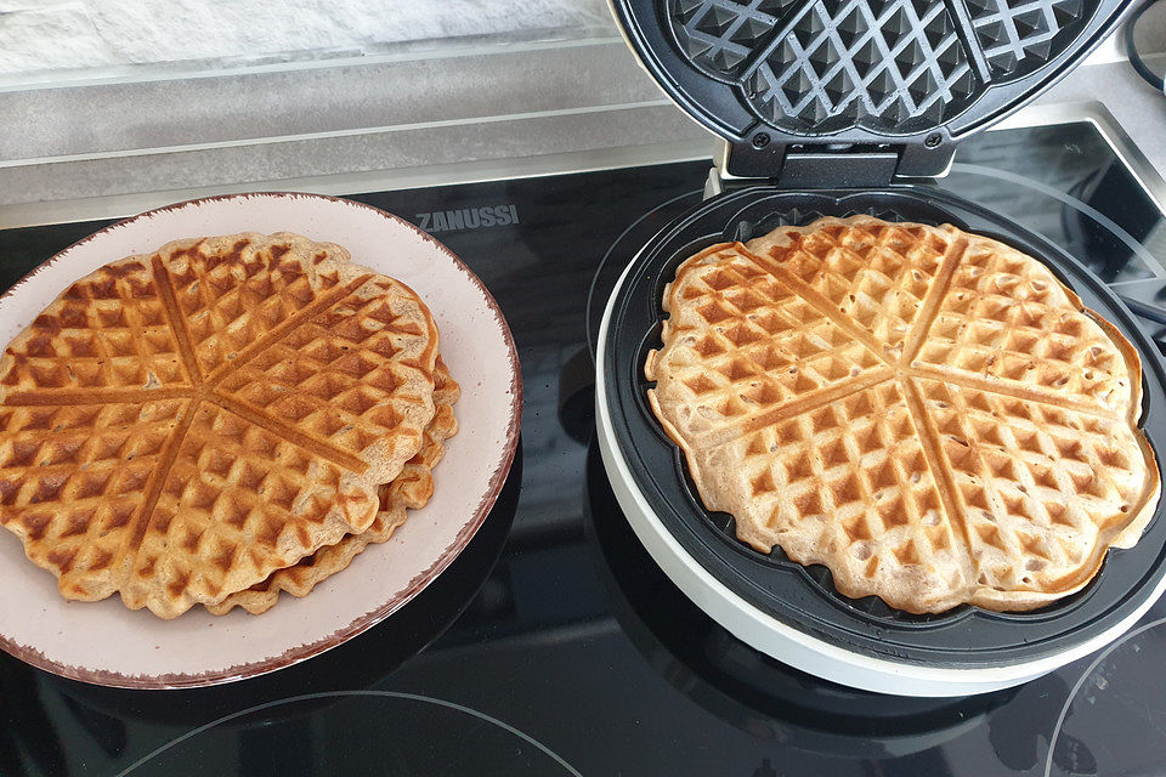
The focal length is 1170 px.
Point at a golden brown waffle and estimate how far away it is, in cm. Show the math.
Location: (907, 413)
Edge pixels: (667, 322), (1155, 504)
Size in pixels = √((1155 - 667)² + (504 - 322)²) = 521 px
Physical size ≈ 18.5 cm
Distance = focal length × physical size / size in pixels = 1170 × 18.5 / 521 = 41.5 cm
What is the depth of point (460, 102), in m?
0.557
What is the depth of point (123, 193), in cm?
52.5
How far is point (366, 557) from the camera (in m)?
0.397
